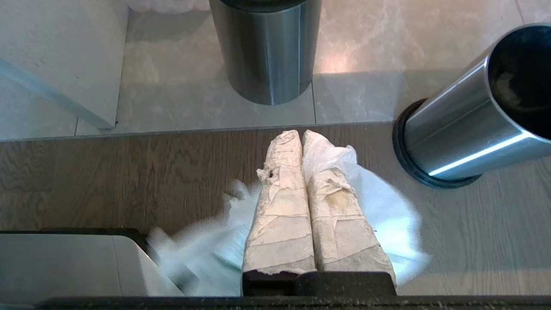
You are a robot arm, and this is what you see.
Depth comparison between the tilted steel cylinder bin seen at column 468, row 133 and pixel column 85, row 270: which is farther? The tilted steel cylinder bin seen at column 468, row 133.
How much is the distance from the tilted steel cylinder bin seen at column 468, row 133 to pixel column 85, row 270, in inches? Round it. Around 26 inches.
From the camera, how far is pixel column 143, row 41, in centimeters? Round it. Around 79 centimeters.
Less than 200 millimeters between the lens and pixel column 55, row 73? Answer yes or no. No.
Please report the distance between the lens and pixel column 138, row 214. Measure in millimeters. Around 663 millimeters.
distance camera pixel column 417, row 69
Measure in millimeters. Around 755 millimeters.
